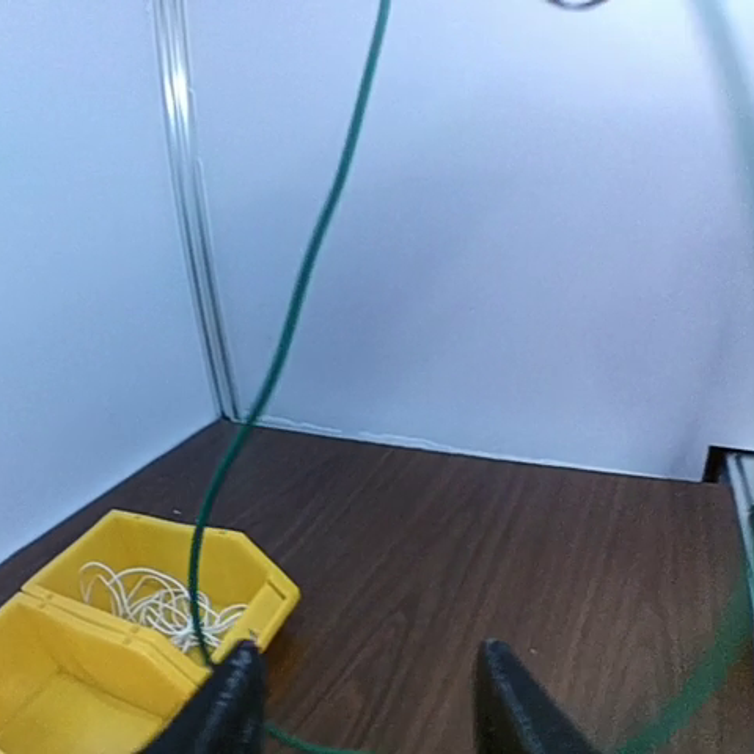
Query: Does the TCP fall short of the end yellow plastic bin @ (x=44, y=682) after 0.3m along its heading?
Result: no
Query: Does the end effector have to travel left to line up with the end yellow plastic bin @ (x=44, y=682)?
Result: yes
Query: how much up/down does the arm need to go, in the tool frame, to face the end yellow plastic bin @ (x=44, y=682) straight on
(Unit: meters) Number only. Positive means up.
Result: -0.253
